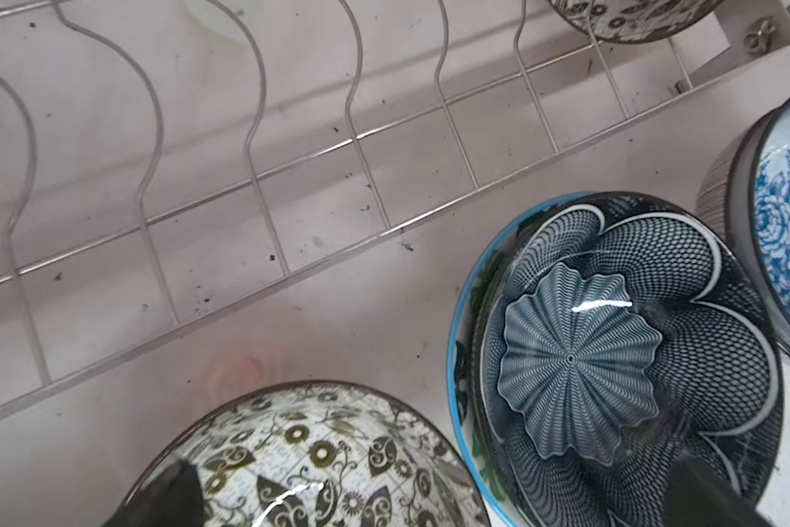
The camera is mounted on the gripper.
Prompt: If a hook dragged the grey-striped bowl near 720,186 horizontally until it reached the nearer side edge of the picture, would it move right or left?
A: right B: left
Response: A

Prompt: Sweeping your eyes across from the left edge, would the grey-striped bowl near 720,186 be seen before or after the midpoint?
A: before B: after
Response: B

